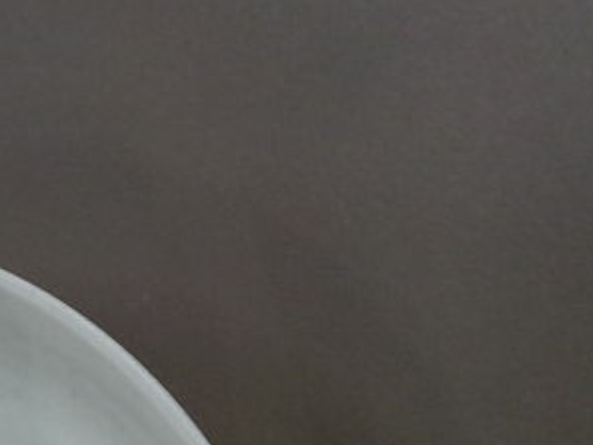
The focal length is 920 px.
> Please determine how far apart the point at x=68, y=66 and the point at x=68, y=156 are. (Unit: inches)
0.8 in
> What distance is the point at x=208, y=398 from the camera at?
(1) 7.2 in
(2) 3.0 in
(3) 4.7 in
1
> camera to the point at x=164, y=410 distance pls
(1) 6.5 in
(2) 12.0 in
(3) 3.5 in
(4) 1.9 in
1
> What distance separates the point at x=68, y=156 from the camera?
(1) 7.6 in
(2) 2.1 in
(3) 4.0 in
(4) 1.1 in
1
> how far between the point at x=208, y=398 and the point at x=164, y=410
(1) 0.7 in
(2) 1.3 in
1
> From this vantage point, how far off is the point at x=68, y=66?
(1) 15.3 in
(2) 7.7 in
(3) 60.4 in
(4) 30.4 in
2
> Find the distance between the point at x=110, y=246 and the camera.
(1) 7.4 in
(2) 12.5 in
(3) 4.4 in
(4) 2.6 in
1
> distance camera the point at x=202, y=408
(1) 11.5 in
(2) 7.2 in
2
